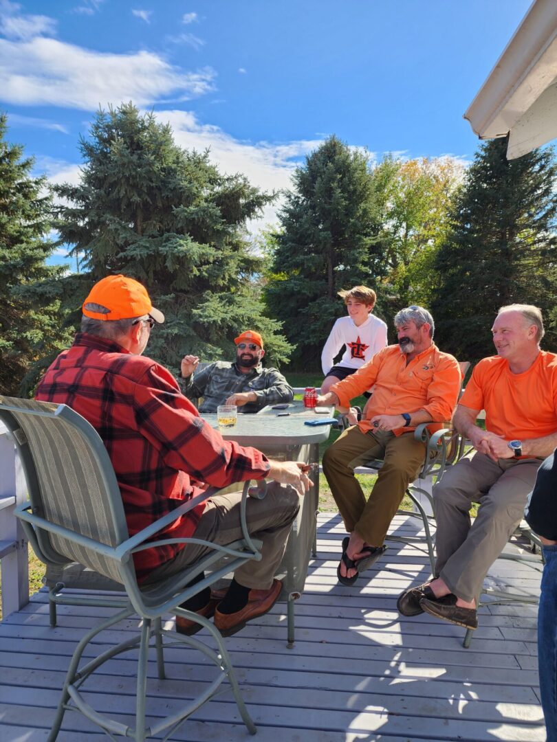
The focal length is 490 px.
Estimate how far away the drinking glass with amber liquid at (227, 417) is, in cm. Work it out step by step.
Edge pixels: (227, 404), (227, 428)
Actual size ≈ 11.4 cm
Apparent size = 428 - 404 = 24 px
Depth = focal length × actual size / apparent size = 490 × 11.4 / 24 = 232.8 cm
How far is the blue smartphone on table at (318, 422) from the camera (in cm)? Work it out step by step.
Edge pixels: (304, 423), (337, 420)
Actual size ≈ 16.2 cm
Apparent size = √((337 - 304)² + (423 - 420)²) = 33 px
Depth = focal length × actual size / apparent size = 490 × 16.2 / 33 = 240.5 cm
